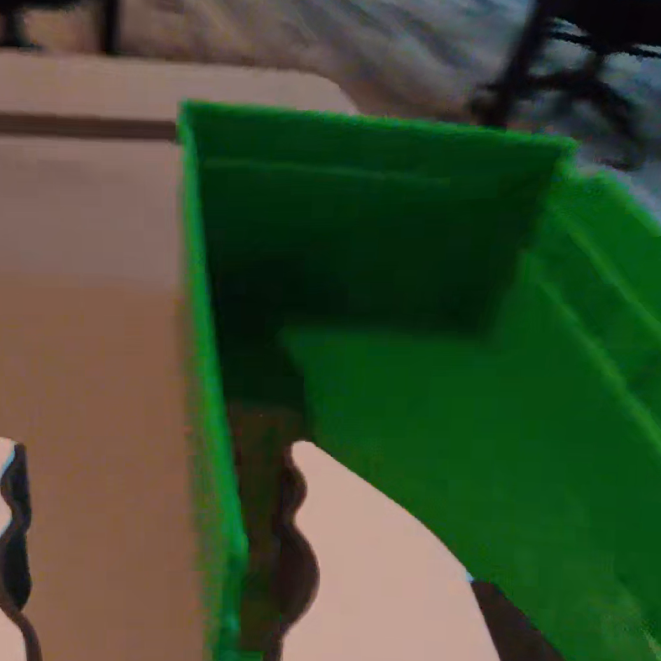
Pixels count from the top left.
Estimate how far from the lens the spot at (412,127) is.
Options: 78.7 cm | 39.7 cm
39.7 cm
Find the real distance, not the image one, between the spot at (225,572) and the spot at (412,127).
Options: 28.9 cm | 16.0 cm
28.9 cm
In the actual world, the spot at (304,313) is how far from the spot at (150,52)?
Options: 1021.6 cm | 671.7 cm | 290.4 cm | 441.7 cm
290.4 cm
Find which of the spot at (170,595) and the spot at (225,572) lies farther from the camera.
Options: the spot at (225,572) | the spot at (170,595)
the spot at (170,595)
